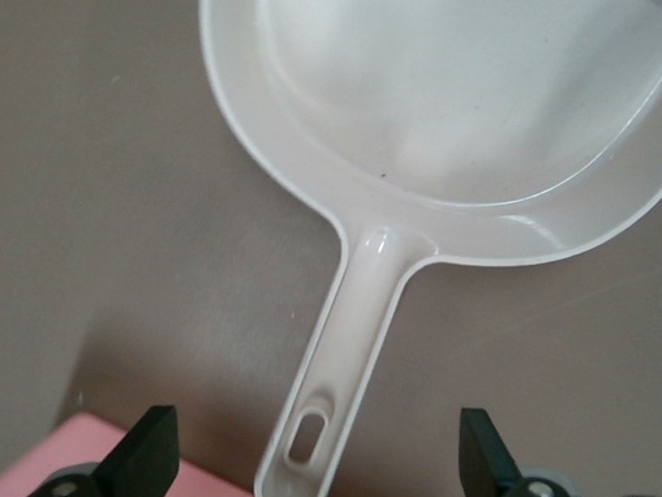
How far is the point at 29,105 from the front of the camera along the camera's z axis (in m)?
0.277

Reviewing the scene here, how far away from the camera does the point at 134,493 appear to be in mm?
125

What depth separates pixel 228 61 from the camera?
0.218 meters

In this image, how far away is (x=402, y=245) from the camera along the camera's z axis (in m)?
0.223

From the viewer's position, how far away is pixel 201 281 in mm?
294

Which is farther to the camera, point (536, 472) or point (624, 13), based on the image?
point (536, 472)

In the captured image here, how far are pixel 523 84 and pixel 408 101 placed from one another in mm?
56

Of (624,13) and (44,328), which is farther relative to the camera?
(44,328)

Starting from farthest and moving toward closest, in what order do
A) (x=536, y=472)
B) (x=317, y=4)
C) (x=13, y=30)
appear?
(x=536, y=472) → (x=13, y=30) → (x=317, y=4)

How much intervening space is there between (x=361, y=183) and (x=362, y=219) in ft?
0.134

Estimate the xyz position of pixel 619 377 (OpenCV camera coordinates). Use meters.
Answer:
(0.165, 0.074, 0.281)

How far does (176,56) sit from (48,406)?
0.766 feet

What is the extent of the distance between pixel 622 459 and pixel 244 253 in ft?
0.836

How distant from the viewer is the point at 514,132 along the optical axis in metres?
0.248

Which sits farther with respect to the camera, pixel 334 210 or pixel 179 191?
pixel 179 191

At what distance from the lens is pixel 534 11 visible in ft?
0.764

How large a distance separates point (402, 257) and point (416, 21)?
11.4cm

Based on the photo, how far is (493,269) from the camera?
0.274 m

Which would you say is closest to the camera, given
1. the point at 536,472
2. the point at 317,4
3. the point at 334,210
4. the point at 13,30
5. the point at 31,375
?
the point at 334,210

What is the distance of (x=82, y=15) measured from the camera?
0.261 meters

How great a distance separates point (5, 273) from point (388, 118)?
24.3cm

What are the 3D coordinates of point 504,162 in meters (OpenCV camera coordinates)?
(0.088, -0.044, 0.252)

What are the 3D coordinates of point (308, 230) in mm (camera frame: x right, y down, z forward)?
(-12, -10, 279)
